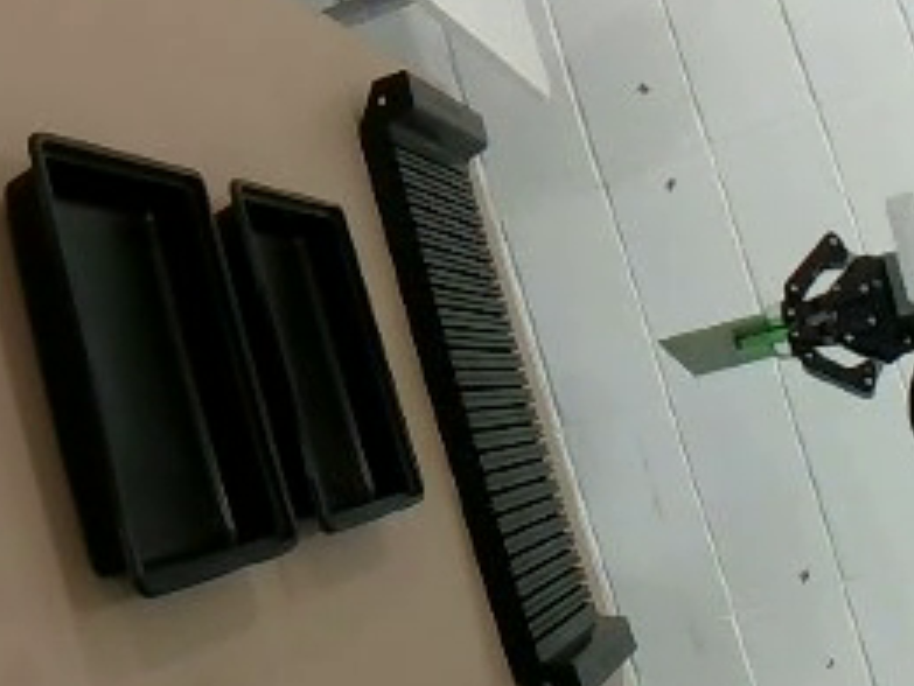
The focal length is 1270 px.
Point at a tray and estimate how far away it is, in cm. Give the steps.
Position in the image: (316, 264)
Edge pixels: (271, 191), (364, 518)
Apparent size = √((364 − 271)² + (518 − 191)²) = 340 px
Physical size ≈ 18.9 cm
Depth = focal length × physical size / apparent size = 1270 × 18.9 / 340 = 70.6 cm
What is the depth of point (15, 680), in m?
0.40
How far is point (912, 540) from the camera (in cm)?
201.2
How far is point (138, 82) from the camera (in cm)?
61.0
